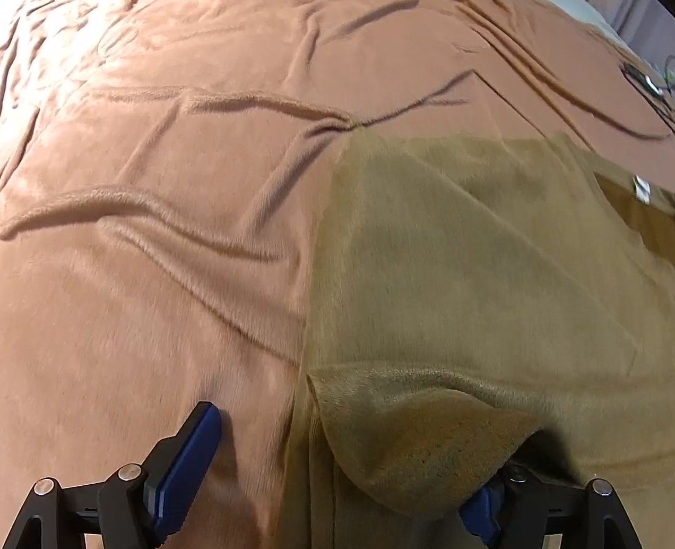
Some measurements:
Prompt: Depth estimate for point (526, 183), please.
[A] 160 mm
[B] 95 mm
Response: A

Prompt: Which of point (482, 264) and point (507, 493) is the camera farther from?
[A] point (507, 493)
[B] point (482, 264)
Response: B

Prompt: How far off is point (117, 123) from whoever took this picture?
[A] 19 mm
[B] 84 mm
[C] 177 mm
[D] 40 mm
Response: C

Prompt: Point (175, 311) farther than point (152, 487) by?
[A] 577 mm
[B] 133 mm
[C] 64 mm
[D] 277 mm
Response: C

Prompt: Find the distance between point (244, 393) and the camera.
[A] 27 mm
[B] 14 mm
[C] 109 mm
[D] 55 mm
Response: C

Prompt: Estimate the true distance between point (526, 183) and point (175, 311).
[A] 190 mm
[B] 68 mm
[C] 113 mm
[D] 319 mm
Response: A

